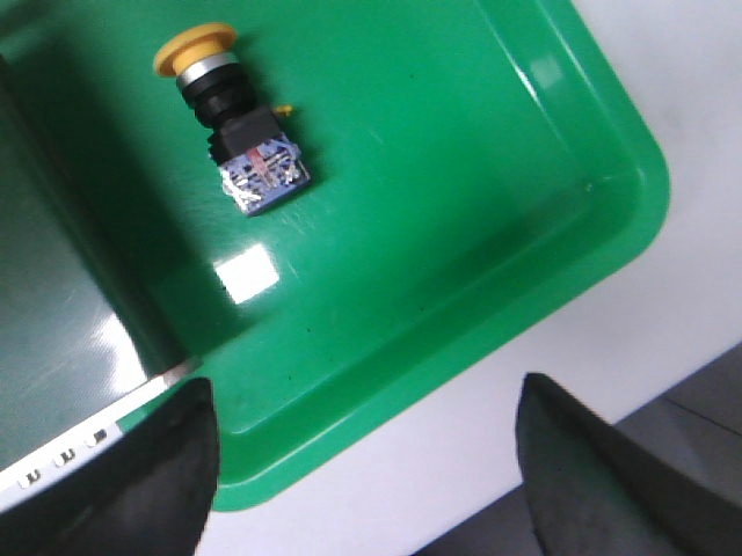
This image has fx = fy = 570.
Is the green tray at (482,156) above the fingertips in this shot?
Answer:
yes
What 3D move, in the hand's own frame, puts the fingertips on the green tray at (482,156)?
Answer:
52 mm to the right; 22 mm up; 183 mm forward
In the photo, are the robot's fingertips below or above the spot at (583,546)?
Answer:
above
